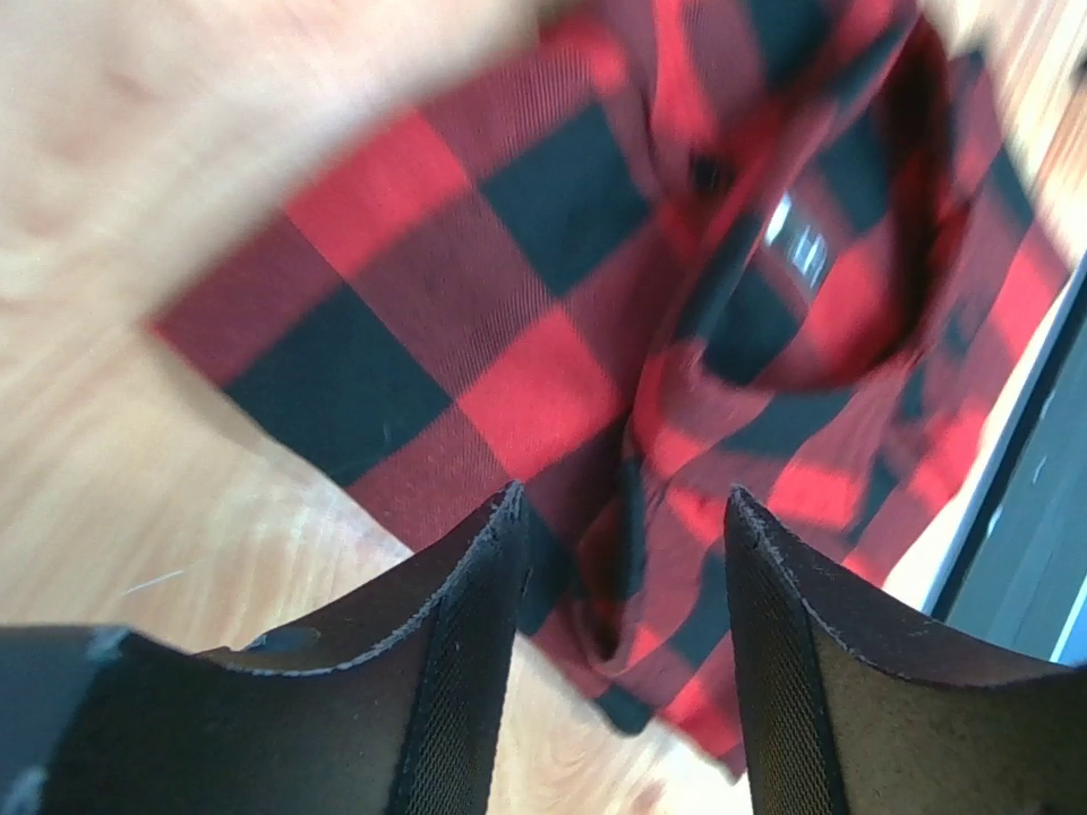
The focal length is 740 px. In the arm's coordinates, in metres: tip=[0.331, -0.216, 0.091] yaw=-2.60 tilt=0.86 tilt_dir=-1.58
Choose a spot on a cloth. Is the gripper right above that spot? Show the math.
Cloth: at (666, 279)
Going straight down, the gripper lands at: (498, 443)
Offset right in the picture ≈ 0.055 m
Offset up in the picture ≈ 0.046 m
Picture right, in the arm's axes = (cos(yaw), sin(yaw)) = (cos(-2.60), sin(-2.60)) = (-0.857, -0.516)
Picture up, in the arm's axes = (-sin(yaw), cos(yaw)) = (0.516, -0.857)
Move = offset right * picture right + offset up * picture up = 0.055 * (-0.857, -0.516) + 0.046 * (0.516, -0.857) = (-0.023, -0.068) m
Goal = tip + move = (0.331, -0.216) + (-0.023, -0.068) = (0.308, -0.284) m
Distance to move = sqrt((-0.023)^2 + (-0.068)^2) = 0.072 m
Lined up (within 0.02 m)? 0.072 >= 0.02, so no
